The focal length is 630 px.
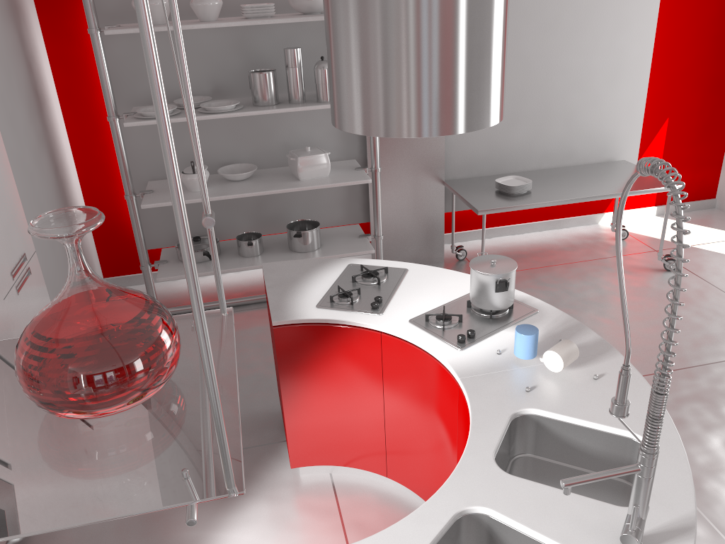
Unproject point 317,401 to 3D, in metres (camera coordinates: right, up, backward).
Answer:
(-0.20, -0.57, -2.77)

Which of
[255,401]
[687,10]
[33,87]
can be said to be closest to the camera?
[255,401]

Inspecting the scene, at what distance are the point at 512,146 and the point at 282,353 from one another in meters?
3.02

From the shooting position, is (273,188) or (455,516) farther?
(273,188)

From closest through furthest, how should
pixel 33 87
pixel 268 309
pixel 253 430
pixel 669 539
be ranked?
1. pixel 669 539
2. pixel 268 309
3. pixel 253 430
4. pixel 33 87

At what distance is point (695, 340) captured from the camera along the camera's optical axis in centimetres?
390

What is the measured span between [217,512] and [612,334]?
263cm

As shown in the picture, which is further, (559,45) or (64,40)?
(559,45)

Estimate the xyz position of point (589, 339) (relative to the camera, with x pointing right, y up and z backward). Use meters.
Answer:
(0.85, -0.25, -2.34)

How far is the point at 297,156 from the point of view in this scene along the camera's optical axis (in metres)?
4.15

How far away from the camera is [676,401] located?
3371mm

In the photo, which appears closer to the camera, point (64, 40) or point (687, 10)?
point (64, 40)

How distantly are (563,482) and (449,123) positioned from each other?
3.93ft

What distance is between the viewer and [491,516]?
5.36ft

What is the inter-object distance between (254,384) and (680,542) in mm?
2598

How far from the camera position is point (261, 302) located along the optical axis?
462 centimetres

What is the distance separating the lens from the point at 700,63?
208 inches

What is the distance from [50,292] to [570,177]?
3.66 meters

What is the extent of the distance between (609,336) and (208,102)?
2.94 metres

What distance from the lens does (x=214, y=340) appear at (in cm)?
101

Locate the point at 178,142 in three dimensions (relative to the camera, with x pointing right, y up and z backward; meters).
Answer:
(-1.28, 0.90, -4.36)

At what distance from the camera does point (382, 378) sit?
8.55ft

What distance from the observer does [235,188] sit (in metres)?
4.13
